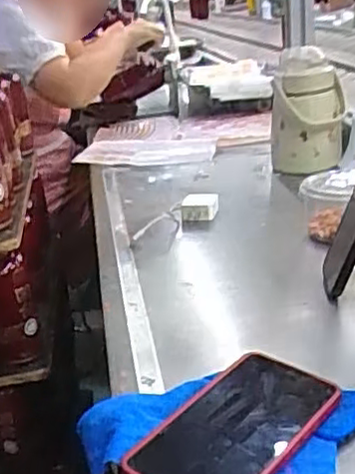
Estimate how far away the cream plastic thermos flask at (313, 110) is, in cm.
117.6
